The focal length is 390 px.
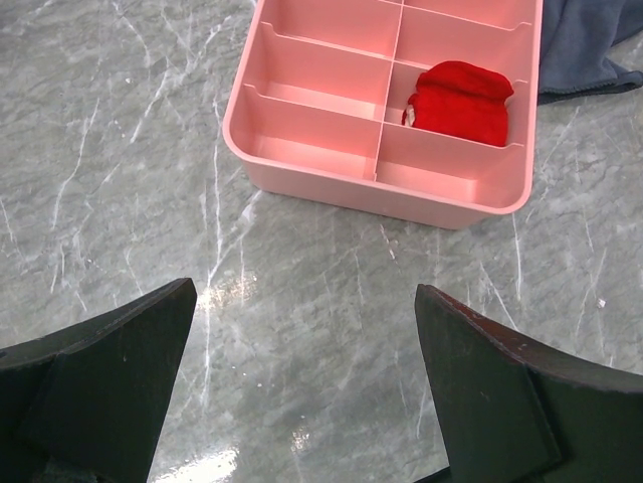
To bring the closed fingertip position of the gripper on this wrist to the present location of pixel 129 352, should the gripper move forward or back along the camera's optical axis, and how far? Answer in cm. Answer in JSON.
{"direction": "back", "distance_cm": 5.0}

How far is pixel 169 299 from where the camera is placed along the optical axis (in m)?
0.13

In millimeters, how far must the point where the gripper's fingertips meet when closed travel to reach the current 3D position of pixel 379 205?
199

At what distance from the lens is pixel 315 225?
0.36 metres

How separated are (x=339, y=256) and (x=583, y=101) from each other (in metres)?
0.32

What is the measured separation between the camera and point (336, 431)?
1.064ft

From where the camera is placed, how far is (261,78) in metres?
0.35

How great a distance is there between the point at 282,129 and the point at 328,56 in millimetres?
73

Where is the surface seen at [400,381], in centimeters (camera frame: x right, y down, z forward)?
(6.9, 11.8, 33.7)

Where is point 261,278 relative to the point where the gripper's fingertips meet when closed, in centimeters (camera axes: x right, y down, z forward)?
(-4.6, 1.2, 19.8)

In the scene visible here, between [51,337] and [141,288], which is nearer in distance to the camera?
[51,337]

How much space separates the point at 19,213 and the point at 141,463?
0.33 metres

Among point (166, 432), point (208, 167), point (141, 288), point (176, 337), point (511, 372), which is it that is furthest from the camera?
point (208, 167)

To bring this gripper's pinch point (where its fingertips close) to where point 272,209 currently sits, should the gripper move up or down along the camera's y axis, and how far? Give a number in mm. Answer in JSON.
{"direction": "up", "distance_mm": 49}

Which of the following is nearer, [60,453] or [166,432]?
[60,453]

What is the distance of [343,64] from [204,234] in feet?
0.64

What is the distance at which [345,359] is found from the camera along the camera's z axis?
0.34 metres

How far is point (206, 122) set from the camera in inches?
14.85

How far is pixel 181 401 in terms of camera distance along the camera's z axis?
320 mm

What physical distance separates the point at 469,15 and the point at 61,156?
0.43m

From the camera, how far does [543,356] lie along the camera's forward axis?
79 mm

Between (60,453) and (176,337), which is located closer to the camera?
(60,453)

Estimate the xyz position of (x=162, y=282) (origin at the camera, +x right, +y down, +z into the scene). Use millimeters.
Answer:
(-137, 33, 340)

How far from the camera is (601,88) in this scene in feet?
1.34

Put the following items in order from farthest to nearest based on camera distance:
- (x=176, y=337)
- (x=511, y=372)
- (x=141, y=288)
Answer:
(x=141, y=288)
(x=176, y=337)
(x=511, y=372)

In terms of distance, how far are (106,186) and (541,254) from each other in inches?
16.16

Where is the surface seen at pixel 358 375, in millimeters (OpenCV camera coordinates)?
(32, 112, 336)
